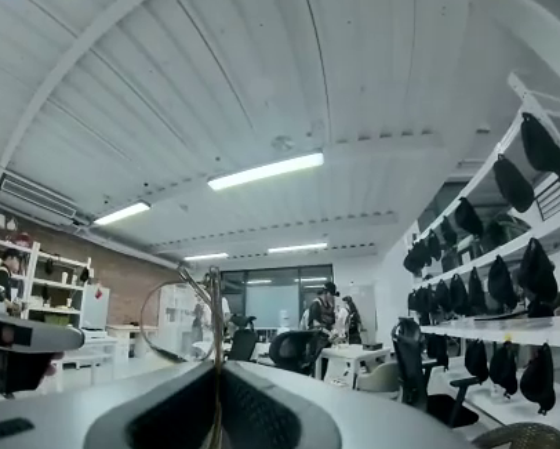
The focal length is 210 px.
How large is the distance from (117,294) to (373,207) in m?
5.46

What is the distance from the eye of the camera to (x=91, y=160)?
1.88 metres

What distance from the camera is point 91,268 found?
2.81m

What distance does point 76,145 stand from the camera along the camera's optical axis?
5.274 feet

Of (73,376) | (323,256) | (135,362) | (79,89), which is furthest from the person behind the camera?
(323,256)

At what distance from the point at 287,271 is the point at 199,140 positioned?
372.4 cm

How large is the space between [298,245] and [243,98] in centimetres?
310.6

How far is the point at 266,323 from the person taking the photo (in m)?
4.49

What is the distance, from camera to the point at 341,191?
316.4 centimetres

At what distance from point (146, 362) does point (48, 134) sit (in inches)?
174.14

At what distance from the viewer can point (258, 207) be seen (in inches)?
136.39

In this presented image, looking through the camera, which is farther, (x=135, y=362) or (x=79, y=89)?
(x=135, y=362)

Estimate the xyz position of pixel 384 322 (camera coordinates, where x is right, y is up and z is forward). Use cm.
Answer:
(240.5, -204.3, 426.9)

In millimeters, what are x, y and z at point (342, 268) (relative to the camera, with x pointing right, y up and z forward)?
(1483, -986, 4852)

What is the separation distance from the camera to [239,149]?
7.416 ft

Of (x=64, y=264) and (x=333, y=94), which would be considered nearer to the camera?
(x=333, y=94)

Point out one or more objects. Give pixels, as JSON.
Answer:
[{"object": "glasses", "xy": [210, 329]}]

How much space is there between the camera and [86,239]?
3062 mm
